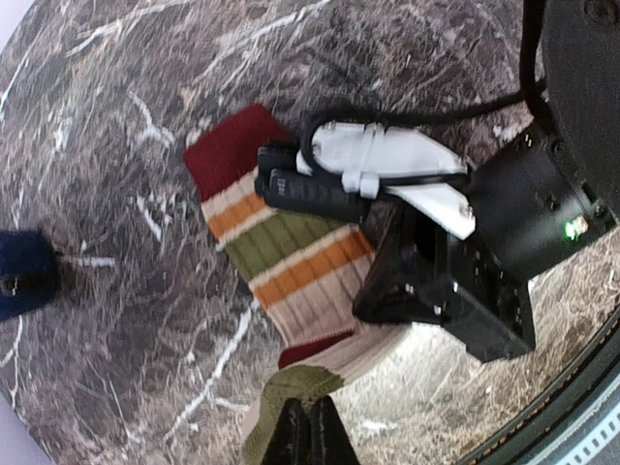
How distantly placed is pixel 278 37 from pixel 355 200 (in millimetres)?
159

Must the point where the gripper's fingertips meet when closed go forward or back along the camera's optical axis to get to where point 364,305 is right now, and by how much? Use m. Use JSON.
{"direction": "forward", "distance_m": 0.098}

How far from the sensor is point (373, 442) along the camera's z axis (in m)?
0.220

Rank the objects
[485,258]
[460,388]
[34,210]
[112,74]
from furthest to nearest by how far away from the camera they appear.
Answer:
[34,210]
[112,74]
[460,388]
[485,258]

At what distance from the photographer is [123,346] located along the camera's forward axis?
0.837 feet

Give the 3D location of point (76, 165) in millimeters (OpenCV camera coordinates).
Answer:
(-209, -63, 254)

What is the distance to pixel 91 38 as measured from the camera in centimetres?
24.7

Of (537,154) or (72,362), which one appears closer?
(537,154)

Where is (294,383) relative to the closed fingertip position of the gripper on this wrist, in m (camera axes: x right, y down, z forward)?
(-0.005, -0.005, 0.006)

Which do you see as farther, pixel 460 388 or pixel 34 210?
pixel 34 210

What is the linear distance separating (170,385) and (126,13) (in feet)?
1.128

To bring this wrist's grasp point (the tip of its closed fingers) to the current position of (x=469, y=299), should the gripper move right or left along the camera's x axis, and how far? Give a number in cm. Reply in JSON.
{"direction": "right", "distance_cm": 5.4}

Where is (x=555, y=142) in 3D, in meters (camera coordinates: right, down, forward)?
(0.086, -0.031, 0.088)

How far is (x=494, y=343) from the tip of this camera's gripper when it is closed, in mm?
77

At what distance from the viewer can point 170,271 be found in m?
0.241

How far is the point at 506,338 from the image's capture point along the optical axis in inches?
4.26

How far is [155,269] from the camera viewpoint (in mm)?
243

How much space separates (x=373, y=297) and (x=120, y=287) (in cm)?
20.6

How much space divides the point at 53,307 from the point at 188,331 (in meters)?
0.171

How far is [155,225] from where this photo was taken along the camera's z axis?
241 millimetres

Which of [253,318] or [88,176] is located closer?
[253,318]

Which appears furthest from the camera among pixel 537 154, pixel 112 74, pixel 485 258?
pixel 112 74

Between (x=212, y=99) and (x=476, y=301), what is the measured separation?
0.706 ft

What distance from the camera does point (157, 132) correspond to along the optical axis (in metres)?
0.236

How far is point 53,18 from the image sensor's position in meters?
0.258

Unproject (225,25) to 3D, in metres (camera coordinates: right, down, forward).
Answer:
(-0.060, -0.163, 0.221)

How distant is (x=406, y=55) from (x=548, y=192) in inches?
6.05
